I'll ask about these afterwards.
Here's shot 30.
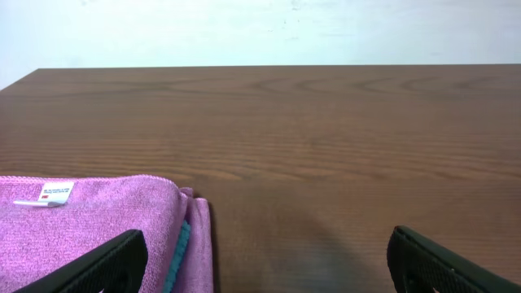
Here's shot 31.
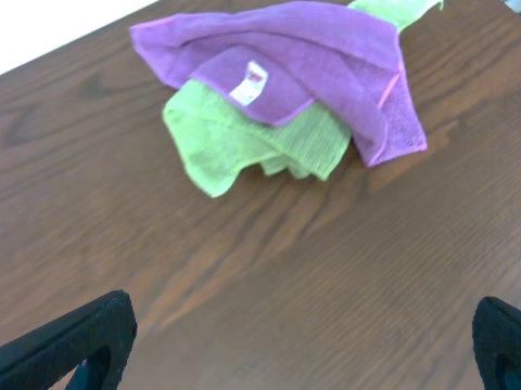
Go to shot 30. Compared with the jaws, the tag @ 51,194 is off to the left.
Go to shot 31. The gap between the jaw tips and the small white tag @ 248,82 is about 26 centimeters.
